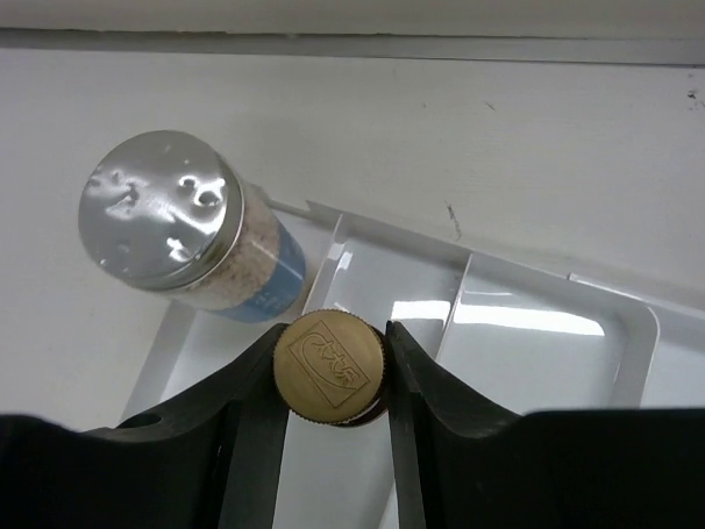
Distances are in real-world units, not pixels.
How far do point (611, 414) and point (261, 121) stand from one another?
0.340m

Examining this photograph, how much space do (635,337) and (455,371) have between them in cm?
10.2

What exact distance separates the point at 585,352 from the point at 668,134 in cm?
15.8

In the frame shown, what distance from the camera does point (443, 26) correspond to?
1.112 ft

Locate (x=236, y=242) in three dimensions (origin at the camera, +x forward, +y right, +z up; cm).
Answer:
(16.7, -4.2, 0.8)

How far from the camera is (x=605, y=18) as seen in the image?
316 millimetres

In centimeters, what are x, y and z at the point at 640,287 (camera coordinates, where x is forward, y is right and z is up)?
(27.7, 17.6, -1.4)

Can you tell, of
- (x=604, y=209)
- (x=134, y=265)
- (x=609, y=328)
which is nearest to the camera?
(x=134, y=265)

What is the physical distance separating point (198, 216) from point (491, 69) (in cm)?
26.0

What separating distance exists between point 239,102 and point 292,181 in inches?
3.15

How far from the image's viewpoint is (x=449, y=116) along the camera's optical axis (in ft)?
1.058

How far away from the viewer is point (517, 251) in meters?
0.293

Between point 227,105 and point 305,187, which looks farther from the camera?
point 227,105

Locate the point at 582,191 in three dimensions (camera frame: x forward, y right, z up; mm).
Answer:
(297, 149, 48)

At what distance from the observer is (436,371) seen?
0.326 feet

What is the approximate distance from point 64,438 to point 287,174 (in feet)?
0.979

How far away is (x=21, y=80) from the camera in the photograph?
1.246 ft

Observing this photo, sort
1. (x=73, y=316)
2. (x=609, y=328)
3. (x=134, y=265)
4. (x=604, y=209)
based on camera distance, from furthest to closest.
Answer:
(x=73, y=316) → (x=604, y=209) → (x=609, y=328) → (x=134, y=265)

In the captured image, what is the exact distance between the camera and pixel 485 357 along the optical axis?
10.78 inches

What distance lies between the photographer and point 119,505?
0.158 ft

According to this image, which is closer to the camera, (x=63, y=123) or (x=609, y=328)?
(x=609, y=328)

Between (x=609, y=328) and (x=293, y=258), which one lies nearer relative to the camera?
(x=293, y=258)

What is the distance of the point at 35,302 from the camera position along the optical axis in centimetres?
32.7
